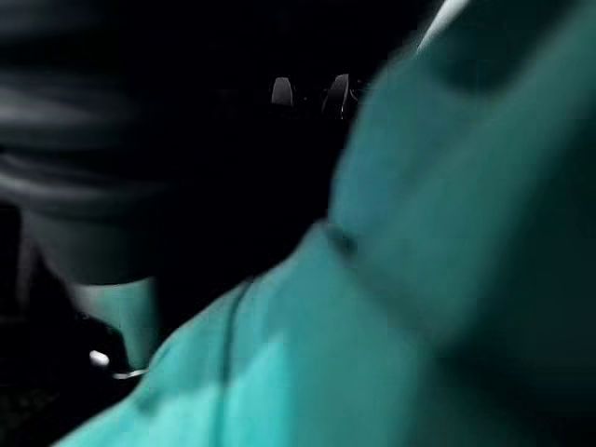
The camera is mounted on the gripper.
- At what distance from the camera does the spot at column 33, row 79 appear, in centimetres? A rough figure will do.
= 8
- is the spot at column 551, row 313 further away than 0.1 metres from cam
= no
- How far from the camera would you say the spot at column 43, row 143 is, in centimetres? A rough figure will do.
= 9
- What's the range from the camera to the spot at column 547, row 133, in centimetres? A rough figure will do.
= 3
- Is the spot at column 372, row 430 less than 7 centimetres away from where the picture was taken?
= yes
